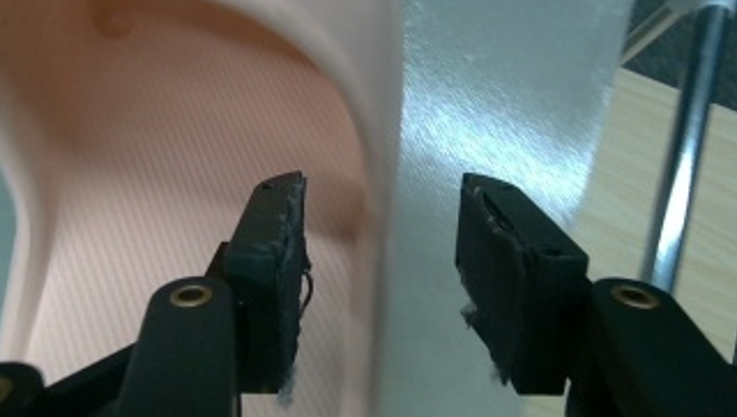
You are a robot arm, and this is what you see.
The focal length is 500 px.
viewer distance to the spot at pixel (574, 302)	7.5 cm
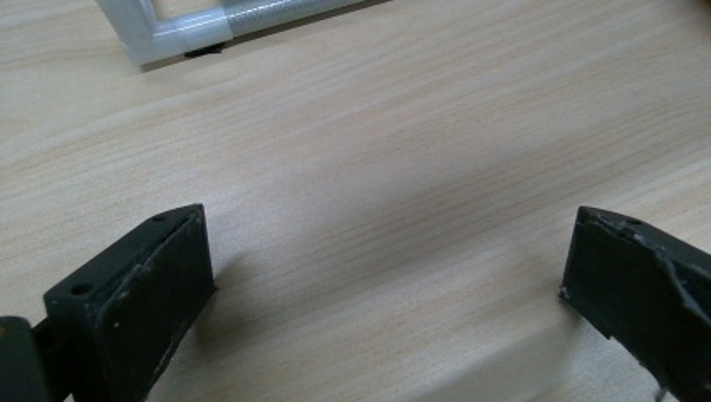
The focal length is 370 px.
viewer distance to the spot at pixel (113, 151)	12.1 cm
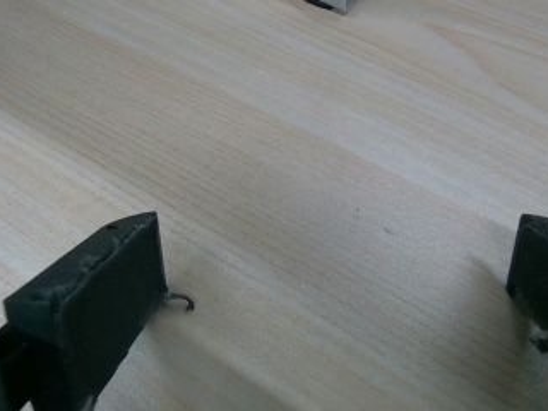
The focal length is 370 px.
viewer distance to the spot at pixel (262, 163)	11.9 cm
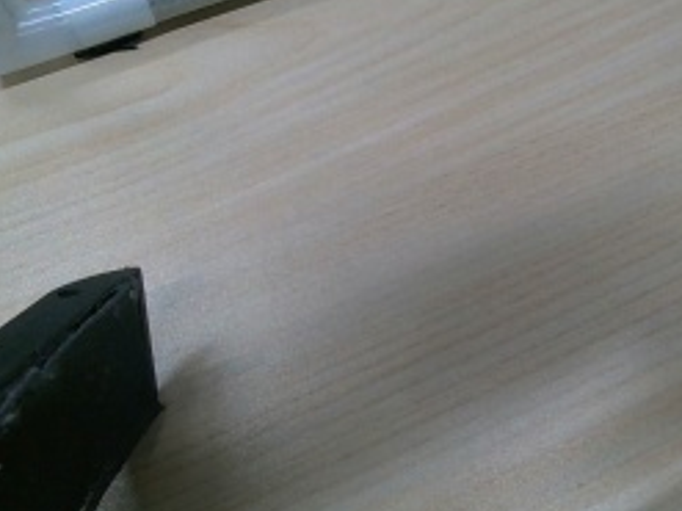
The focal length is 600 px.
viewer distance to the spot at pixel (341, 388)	10.4 cm
